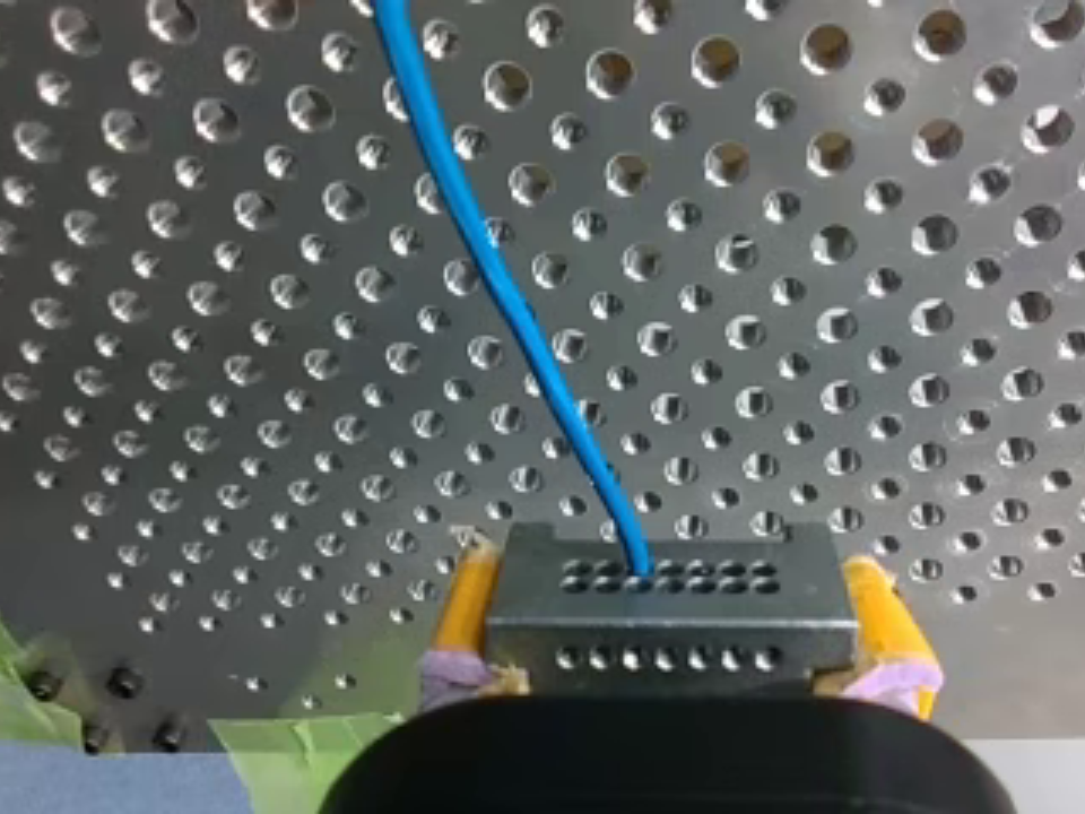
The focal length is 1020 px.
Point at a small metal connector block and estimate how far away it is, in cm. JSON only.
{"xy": [737, 622], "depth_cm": 11.1}
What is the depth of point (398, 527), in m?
0.276
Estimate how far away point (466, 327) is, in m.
0.232
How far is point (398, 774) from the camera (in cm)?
7.8
